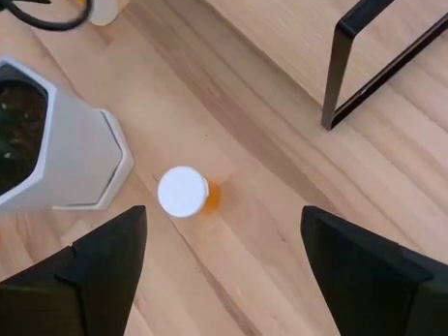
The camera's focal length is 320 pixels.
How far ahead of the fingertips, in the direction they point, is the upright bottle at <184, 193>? Approx. 15.5 cm
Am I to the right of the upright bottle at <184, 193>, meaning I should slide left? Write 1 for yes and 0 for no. 1
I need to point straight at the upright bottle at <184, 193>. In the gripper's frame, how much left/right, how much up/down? Left: 2.2 cm and down: 6.6 cm
